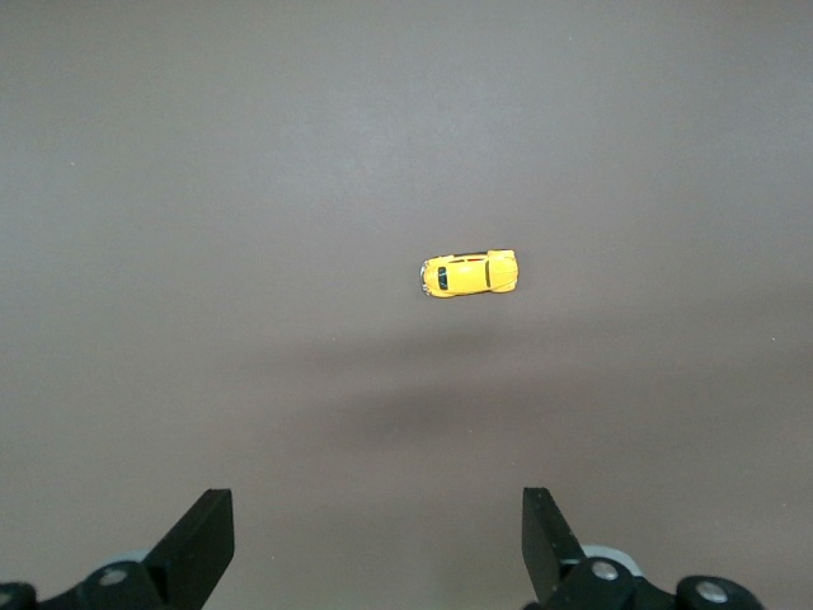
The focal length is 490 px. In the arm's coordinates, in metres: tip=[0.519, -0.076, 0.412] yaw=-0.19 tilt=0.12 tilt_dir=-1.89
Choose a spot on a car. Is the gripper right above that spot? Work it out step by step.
Car: at (470, 273)
Going straight down, the gripper lands at: (407, 289)
Offset right in the image ≈ 0.071 m
Offset up in the image ≈ 0.021 m
Image right, in the arm's axes = (cos(yaw), sin(yaw)) = (cos(-0.19), sin(-0.19)) = (0.982, -0.189)
Image up, in the arm's axes = (-sin(yaw), cos(yaw)) = (0.189, 0.982)
Move = offset right × image right + offset up × image up = 0.071 × (0.982, -0.189) + 0.021 × (0.189, 0.982) = (0.074, 0.007) m
Target = tip + move = (0.519, -0.076) + (0.074, 0.007) = (0.593, -0.069) m
Length of the move = √(0.074² + 0.007²) = 0.074 m
Lined up (within 0.02 m)? 0.074 ≥ 0.02, so no
